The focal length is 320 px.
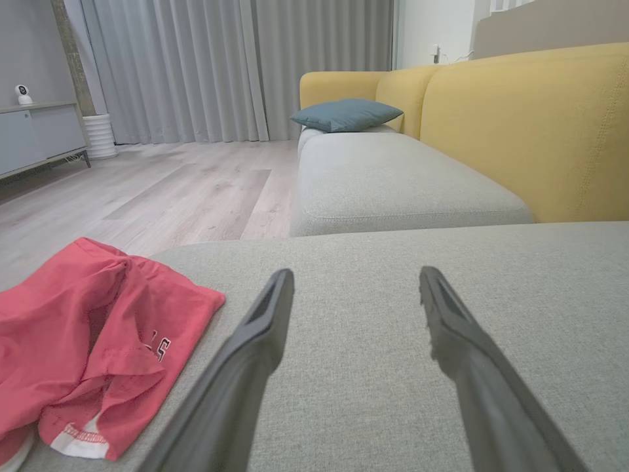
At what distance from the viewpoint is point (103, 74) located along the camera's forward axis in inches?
137.74

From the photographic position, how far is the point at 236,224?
5.012ft

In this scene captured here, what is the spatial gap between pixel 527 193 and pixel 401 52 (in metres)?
2.790

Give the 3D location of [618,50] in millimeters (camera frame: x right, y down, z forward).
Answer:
(598, -372, 553)

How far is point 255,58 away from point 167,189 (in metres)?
2.064

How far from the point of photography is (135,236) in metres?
1.453

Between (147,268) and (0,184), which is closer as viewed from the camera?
(147,268)

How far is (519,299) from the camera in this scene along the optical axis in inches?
12.01

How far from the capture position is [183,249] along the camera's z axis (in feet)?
1.703

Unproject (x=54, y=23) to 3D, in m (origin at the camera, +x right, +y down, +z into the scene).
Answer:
(-2.111, -1.727, 2.799)

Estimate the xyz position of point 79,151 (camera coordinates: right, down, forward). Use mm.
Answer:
(-1789, -648, 2650)

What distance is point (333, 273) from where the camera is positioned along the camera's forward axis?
0.385 m

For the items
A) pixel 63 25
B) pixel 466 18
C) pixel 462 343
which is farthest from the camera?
pixel 63 25

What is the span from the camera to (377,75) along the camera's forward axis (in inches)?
107.13

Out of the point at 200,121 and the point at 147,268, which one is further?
the point at 200,121

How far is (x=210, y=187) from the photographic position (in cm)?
211.5

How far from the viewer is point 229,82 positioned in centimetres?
352.4

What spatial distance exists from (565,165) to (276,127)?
3418mm

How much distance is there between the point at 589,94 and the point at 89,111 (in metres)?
3.555

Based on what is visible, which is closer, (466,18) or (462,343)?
(462,343)

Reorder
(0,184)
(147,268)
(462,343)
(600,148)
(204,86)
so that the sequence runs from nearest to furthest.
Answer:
(462,343) → (147,268) → (600,148) → (0,184) → (204,86)

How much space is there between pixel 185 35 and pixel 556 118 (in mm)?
3681

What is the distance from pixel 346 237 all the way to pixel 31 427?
0.392 meters
